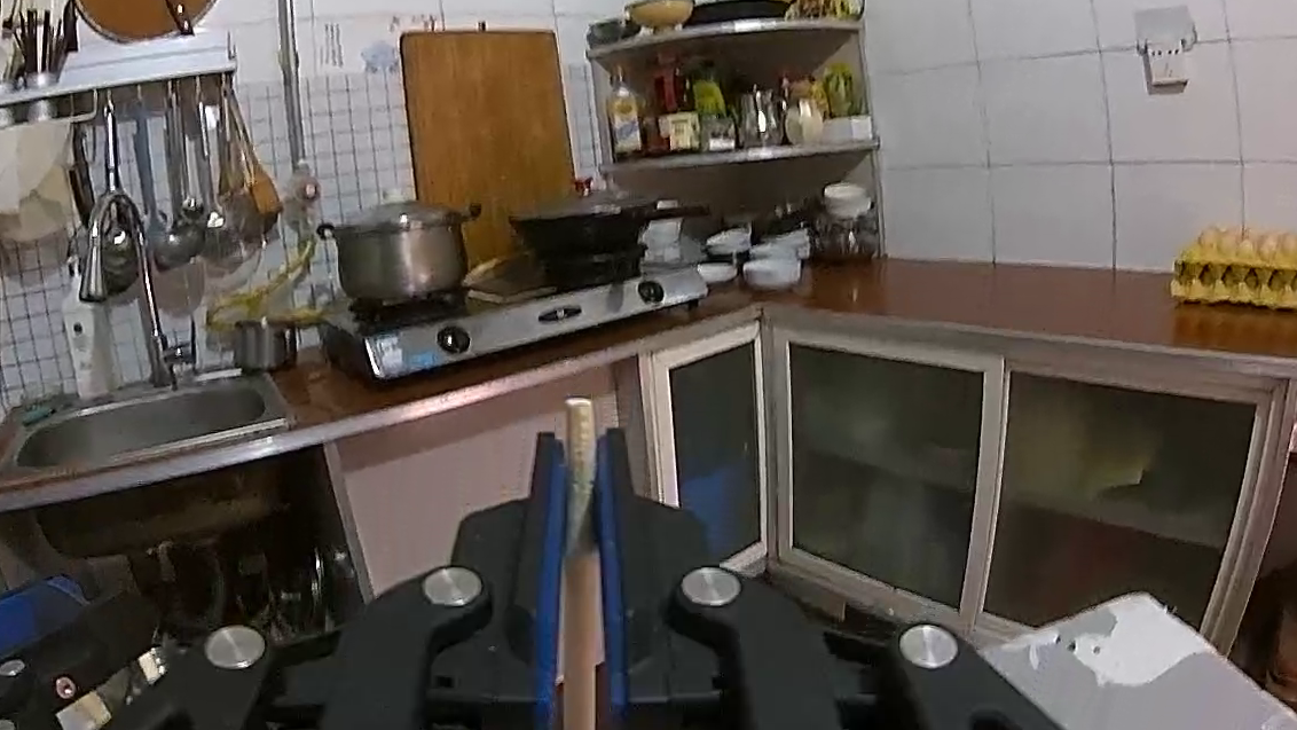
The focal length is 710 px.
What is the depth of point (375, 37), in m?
1.542
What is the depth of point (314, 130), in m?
1.475
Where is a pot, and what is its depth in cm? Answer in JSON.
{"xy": [398, 250], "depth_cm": 120.9}
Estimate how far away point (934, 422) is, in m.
1.137
